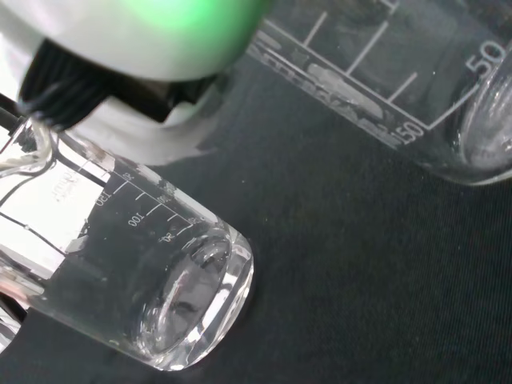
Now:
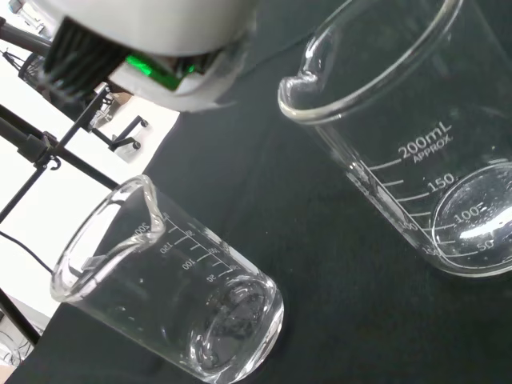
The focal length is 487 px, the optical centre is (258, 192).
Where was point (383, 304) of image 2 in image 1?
[377, 247]
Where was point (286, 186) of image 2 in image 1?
[268, 125]
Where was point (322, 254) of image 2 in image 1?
[303, 195]
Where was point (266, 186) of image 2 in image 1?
[248, 130]
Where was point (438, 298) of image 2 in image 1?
[454, 228]
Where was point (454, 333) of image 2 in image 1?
[479, 276]
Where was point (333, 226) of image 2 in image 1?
[318, 160]
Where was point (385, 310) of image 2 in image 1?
[379, 254]
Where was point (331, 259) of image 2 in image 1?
[313, 200]
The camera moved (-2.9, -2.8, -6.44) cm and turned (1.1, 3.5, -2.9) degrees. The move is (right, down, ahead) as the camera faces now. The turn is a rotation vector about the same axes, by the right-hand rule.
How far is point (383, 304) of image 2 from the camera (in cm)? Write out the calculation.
Match in image 1: (377, 247)
Lens distortion: small
Without the rotation = (377, 247) rotated by (-1.1, -3.5, 2.9) degrees = (343, 261)
Parallax in y = 261 - 304 = -43 px
Pixels from centre = 261 - 192 = 69 px
Depth = (focal length * move down - pixels from centre * move ahead) / parallax = (487 * (-2.8) - 69 * (-6.44)) / (-43) = (-1363.6 - (-444.36)) / (-43) = -919.24 / (-43) = 21.4 cm
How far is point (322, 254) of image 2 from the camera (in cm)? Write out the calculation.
Match in image 1: (303, 195)
Lens distortion: small
Without the rotation = (303, 195) rotated by (-1.1, -3.5, 2.9) degrees = (273, 206)
Parallax in x = 273 - 322 = -49 px
Pixels from centre = 273 - 258 = 15 px
Depth = (focal length * move right - pixels from centre * move ahead) / parallax = (487 * (-2.9) - 15 * (-6.44)) / (-49) = (-1412.3 - (-96.6)) / (-49) = -1315.7 / (-49) = 26.9 cm
